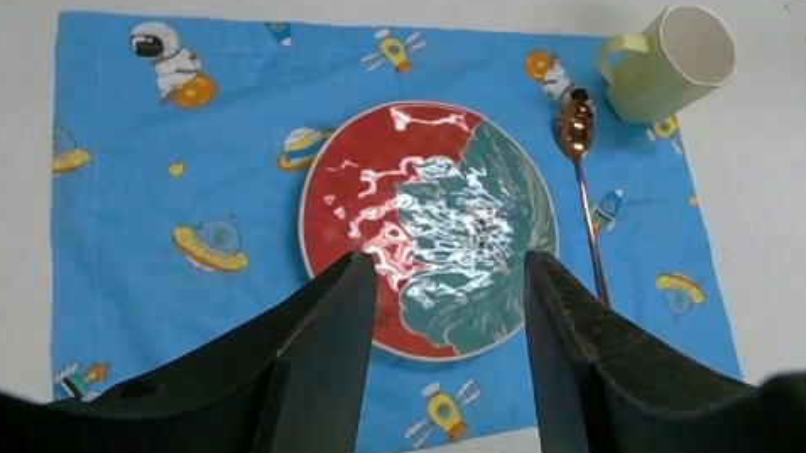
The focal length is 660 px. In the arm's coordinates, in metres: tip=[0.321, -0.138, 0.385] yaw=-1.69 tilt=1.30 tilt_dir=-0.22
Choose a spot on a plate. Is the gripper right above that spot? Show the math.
Plate: pixel (419, 185)
Where the gripper would land: (291, 399)
Error right in the picture: about 0.086 m
Error up in the picture: about 0.171 m
Picture right, in the arm's axes = (cos(yaw), sin(yaw)) = (cos(-1.69), sin(-1.69)) = (-0.119, -0.993)
Picture up, in the arm's axes = (-sin(yaw), cos(yaw)) = (0.993, -0.119)
Move = error right * picture right + error up * picture up = 0.086 * (-0.119, -0.993) + 0.171 * (0.993, -0.119) = (0.160, -0.106) m
New position = tip + move = (0.321, -0.138) + (0.160, -0.106) = (0.481, -0.244) m
Distance to move = sqrt(0.160^2 + (-0.106)^2) = 0.192 m
Lined up (within 0.02 m)? 0.192 >= 0.02, so no
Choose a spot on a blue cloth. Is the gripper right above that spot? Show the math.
Blue cloth: pixel (168, 159)
Where the gripper would land: (291, 399)
Error right in the picture: about -0.108 m
Error up in the picture: about 0.170 m
Picture right, in the arm's axes = (cos(yaw), sin(yaw)) = (cos(-1.69), sin(-1.69)) = (-0.119, -0.993)
Picture up, in the arm's axes = (-sin(yaw), cos(yaw)) = (0.993, -0.119)
Move = error right * picture right + error up * picture up = -0.108 * (-0.119, -0.993) + 0.170 * (0.993, -0.119) = (0.182, 0.087) m
New position = tip + move = (0.321, -0.138) + (0.182, 0.087) = (0.503, -0.051) m
Distance to move = sqrt(0.182^2 + 0.087^2) = 0.202 m
Lined up (within 0.02 m)? 0.202 >= 0.02, so no
